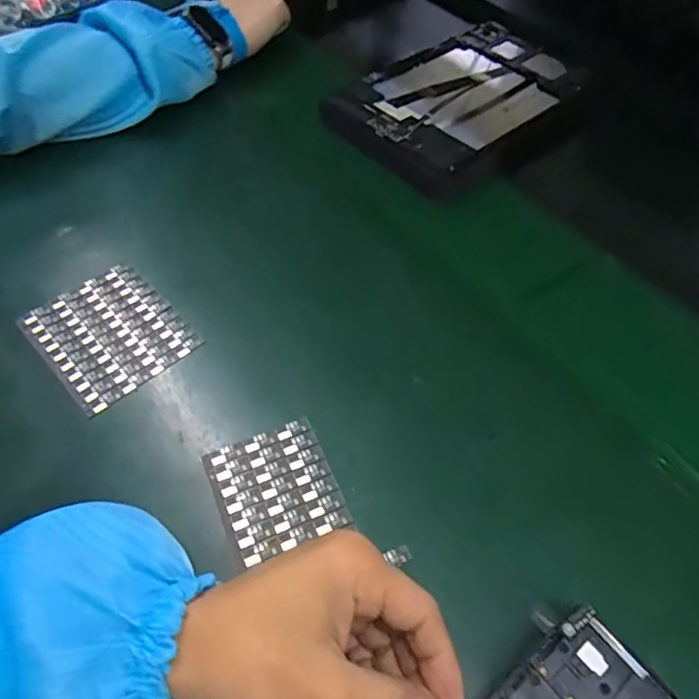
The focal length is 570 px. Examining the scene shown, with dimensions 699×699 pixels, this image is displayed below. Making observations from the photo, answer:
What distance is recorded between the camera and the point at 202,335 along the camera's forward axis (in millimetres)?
382

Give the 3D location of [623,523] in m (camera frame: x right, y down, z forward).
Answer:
(0.152, 0.097, 0.316)

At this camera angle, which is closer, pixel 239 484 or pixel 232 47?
pixel 239 484

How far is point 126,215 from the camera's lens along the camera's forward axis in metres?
0.456

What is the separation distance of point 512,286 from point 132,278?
0.920ft

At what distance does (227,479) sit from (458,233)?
0.267m

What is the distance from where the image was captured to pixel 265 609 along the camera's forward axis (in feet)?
0.695

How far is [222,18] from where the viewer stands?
0.540 m

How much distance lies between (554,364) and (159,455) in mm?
258

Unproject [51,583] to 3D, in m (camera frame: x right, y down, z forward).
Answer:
(-0.111, 0.087, 0.212)

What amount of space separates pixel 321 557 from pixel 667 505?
0.686 ft

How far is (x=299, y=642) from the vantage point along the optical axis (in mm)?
208

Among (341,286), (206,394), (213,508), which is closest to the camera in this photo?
(213,508)

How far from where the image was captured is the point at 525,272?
444mm

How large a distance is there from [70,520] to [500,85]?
52.8cm

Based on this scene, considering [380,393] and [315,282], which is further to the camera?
[315,282]

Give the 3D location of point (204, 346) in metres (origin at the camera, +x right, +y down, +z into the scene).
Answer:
(-0.096, -0.002, 0.378)

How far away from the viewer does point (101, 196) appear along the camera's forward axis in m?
0.464

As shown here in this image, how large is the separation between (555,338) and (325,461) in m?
0.188

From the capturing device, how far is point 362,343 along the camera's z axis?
0.385m

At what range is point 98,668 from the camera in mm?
194

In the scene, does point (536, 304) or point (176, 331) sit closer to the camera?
point (176, 331)

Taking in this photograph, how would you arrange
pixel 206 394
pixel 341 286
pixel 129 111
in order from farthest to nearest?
pixel 129 111, pixel 341 286, pixel 206 394
